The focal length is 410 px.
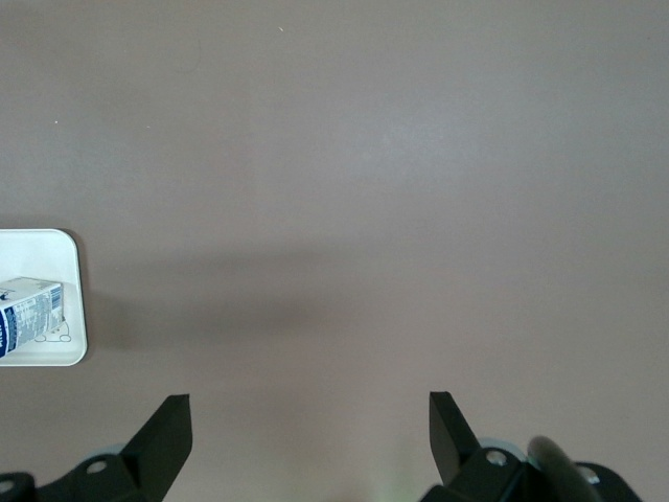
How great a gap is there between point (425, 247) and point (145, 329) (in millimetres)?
457

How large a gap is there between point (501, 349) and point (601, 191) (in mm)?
278

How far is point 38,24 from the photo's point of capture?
0.572 meters

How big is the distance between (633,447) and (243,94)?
825mm

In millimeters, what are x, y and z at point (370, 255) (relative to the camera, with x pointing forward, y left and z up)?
(612, -50, -5)

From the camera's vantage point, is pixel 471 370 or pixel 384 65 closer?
pixel 384 65

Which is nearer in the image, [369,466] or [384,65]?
[384,65]

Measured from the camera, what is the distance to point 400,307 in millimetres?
624

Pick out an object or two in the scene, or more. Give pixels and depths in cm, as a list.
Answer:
- milk [32,311]: 56.4 cm

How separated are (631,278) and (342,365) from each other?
462 mm

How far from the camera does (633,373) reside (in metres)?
0.632

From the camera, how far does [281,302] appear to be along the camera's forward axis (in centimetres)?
62.6

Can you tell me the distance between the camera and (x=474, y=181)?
0.592 m

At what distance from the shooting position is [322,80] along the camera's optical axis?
0.575 metres

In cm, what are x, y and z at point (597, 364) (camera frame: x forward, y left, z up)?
(63.1, -41.0, -17.6)

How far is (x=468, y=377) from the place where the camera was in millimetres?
638

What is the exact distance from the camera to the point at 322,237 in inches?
24.01
